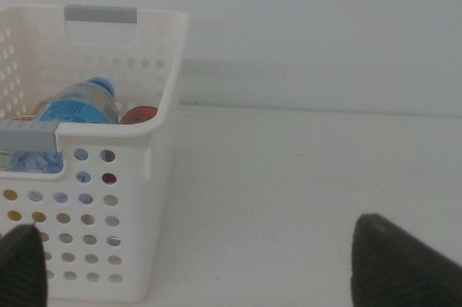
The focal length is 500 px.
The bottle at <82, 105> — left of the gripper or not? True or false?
true
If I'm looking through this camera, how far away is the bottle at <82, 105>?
approx. 39 centimetres
